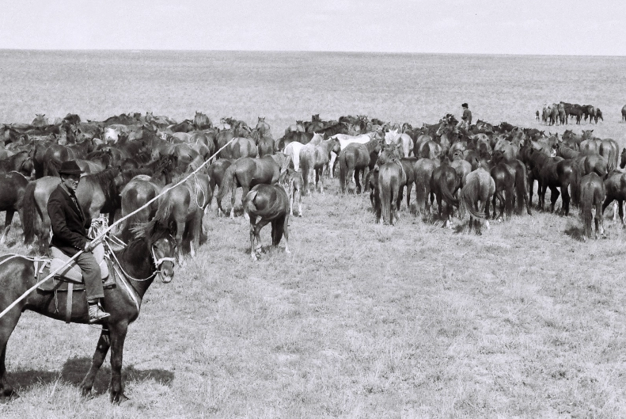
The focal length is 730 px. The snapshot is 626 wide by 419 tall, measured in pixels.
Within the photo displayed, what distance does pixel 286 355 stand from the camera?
972cm

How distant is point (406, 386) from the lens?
8799 millimetres

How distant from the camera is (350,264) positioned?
14.3 m

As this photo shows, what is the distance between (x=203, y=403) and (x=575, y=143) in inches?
807

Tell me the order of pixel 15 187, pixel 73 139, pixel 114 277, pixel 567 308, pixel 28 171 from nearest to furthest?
pixel 114 277 < pixel 567 308 < pixel 15 187 < pixel 28 171 < pixel 73 139

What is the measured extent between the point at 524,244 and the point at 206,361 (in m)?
9.37

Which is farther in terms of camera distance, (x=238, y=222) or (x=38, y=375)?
(x=238, y=222)

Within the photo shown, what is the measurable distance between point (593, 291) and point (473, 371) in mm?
4517

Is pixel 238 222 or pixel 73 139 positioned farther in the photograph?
pixel 73 139

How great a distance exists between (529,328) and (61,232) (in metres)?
7.03

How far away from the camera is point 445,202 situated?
59.4ft

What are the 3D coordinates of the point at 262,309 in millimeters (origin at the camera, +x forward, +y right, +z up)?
(11454, -799, -1563)

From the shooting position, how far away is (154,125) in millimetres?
30486

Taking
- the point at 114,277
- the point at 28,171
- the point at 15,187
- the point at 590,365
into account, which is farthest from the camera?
the point at 28,171

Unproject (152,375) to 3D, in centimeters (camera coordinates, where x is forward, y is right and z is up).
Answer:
(866, -193, -199)

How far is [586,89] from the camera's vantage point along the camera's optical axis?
238 ft

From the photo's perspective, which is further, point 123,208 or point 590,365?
point 123,208

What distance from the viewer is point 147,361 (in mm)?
9196

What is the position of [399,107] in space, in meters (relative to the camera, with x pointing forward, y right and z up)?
(56.78, 6.61, 7.88)

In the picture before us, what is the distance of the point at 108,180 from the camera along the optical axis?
43.9 ft

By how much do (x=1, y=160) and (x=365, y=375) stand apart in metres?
11.7

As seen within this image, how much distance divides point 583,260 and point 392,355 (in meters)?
6.98

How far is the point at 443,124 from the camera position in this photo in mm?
32914
